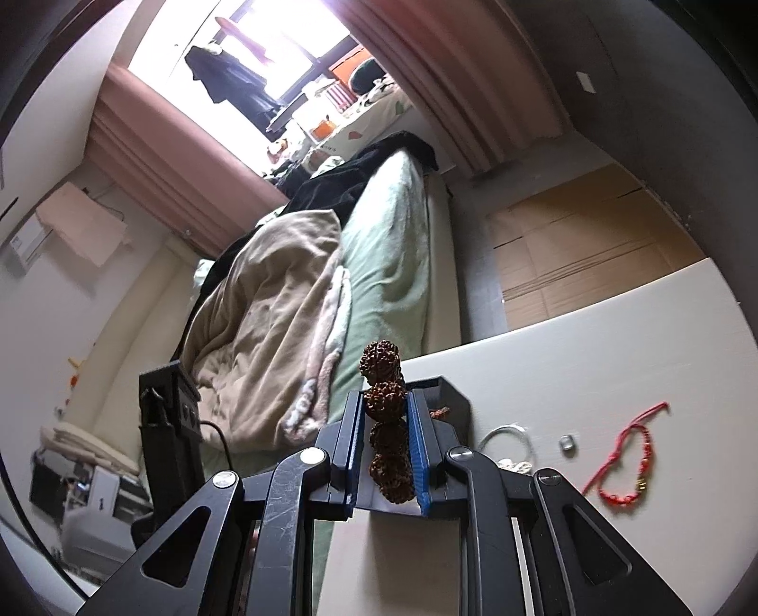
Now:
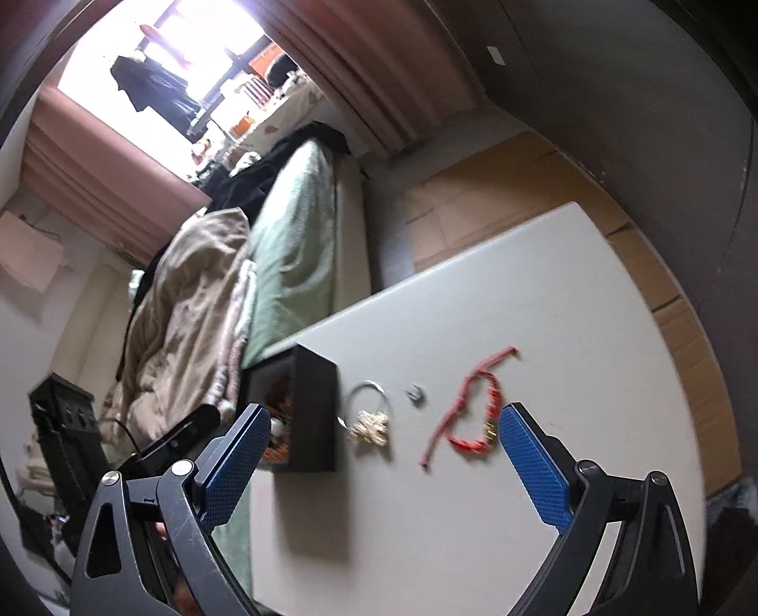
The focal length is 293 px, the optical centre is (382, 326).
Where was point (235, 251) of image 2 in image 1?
[326, 255]
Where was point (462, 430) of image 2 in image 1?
[613, 483]
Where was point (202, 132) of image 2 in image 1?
[281, 131]
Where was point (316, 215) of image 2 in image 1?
[412, 228]
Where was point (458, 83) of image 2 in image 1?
[545, 107]
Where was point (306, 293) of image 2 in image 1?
[405, 310]
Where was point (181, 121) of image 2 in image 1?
[259, 117]
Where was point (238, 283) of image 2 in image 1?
[331, 289]
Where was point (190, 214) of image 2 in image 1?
[266, 211]
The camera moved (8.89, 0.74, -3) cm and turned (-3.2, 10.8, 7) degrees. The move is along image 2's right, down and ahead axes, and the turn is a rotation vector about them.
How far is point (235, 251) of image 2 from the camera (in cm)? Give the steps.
Match in image 1: (326, 255)
Lens distortion: too large to triangulate
Depth ≈ 62.2 cm
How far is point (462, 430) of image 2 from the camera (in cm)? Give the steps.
Match in image 1: (613, 483)
Lens distortion: too large to triangulate
Depth ≈ 20.4 cm
